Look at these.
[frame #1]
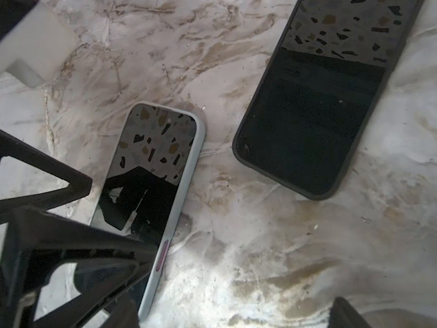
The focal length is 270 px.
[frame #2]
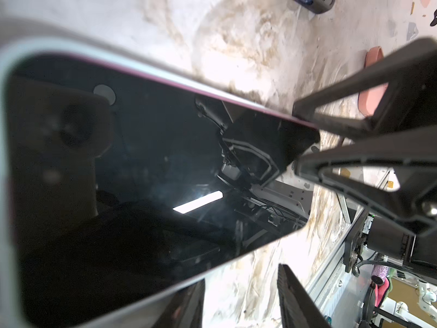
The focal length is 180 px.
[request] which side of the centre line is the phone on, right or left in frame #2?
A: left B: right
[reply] A
